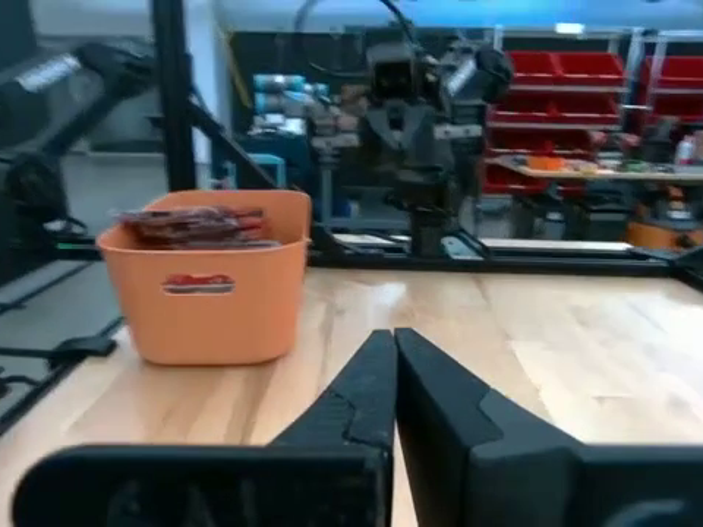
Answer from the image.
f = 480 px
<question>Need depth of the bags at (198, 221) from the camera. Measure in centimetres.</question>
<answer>~46.9 cm</answer>
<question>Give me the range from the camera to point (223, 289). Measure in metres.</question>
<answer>~0.399 m</answer>
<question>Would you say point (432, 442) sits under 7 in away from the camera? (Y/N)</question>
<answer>Y</answer>
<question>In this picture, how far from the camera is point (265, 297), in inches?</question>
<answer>~16.2 in</answer>
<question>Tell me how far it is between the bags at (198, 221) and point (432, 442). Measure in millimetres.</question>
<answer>~435 mm</answer>
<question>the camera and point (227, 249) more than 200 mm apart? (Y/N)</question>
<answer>Y</answer>
